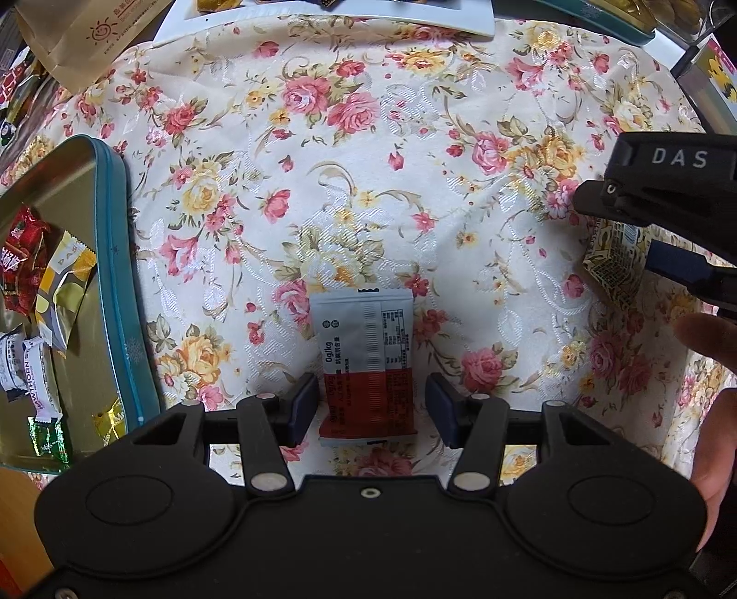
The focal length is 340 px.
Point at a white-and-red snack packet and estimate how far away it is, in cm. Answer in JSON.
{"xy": [365, 366], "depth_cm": 15.2}
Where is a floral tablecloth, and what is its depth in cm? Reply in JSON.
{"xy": [368, 161], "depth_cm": 16.9}
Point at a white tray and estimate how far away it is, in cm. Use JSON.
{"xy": [323, 10], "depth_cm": 15.1}
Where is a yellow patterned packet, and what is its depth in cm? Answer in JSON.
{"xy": [615, 272], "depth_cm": 15.0}
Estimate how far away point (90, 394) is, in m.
0.168
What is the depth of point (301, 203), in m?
0.169
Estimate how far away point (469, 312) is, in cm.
16.8
